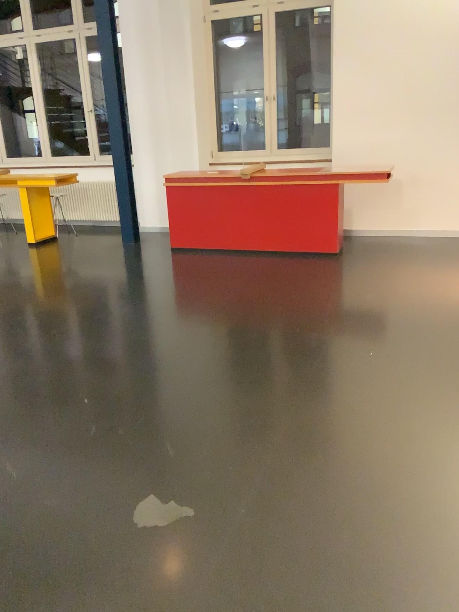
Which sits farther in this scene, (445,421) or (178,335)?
(178,335)

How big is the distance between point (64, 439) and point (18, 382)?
82 cm

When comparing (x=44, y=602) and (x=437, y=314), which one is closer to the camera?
(x=44, y=602)

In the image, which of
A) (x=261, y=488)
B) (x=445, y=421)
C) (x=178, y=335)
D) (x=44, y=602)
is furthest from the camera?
(x=178, y=335)

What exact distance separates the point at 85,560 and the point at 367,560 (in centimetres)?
97

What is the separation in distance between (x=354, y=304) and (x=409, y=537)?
2.56 m

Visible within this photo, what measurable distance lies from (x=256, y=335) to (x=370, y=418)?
129 centimetres

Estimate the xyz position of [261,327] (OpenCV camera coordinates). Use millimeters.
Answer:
(234, 159, 4001)

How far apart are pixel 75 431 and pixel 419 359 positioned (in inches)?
80.4

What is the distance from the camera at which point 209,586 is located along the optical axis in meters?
1.80

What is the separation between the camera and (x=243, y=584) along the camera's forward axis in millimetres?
1806

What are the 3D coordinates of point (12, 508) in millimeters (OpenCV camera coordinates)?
(-869, 815, 2208)

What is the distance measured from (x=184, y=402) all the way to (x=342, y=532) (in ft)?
3.96

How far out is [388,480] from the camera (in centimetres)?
227

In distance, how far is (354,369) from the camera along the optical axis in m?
3.27

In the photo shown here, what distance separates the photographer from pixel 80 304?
4663mm

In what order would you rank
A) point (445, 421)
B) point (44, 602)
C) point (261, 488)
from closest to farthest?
point (44, 602) < point (261, 488) < point (445, 421)

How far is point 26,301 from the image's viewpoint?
4803 millimetres

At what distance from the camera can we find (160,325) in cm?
412

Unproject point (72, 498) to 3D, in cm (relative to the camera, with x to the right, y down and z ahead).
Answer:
(-64, 79, 225)

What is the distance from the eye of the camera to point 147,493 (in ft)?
7.43

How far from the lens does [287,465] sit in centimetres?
241

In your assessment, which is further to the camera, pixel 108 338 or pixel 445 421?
pixel 108 338
